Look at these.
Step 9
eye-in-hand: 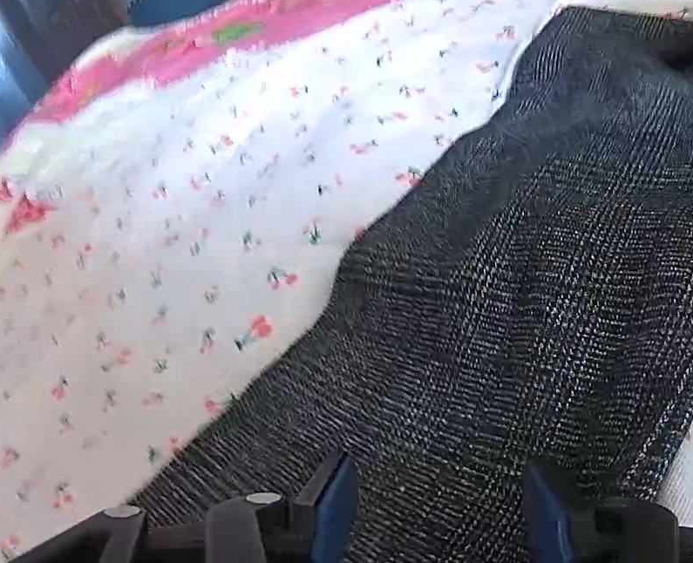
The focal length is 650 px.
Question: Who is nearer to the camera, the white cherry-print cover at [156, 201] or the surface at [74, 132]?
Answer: The white cherry-print cover at [156, 201].

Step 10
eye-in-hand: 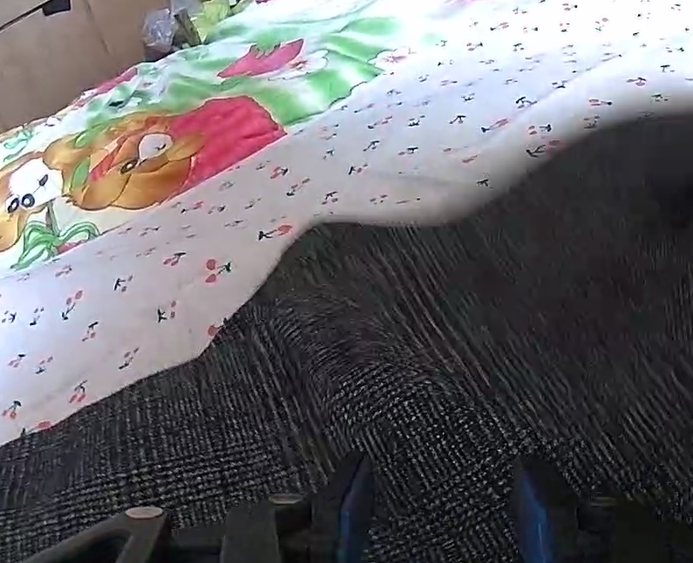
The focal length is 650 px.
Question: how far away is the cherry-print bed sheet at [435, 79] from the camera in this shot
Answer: Roughly 48.2 cm.

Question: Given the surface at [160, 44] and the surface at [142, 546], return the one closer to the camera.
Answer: The surface at [142, 546].

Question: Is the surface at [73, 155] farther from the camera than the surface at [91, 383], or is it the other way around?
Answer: The surface at [73, 155].

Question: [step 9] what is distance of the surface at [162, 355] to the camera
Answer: Roughly 29.3 cm.

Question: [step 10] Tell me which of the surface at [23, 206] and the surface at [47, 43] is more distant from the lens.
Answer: The surface at [47, 43].

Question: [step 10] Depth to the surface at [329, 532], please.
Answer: Roughly 9.8 cm.

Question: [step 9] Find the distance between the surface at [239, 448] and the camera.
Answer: Roughly 21.7 cm.

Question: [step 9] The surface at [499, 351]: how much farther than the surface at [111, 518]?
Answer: Roughly 8.8 cm.

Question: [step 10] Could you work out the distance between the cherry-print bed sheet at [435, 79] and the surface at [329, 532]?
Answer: Roughly 43.7 cm.

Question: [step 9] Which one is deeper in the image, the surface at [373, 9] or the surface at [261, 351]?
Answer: The surface at [373, 9].

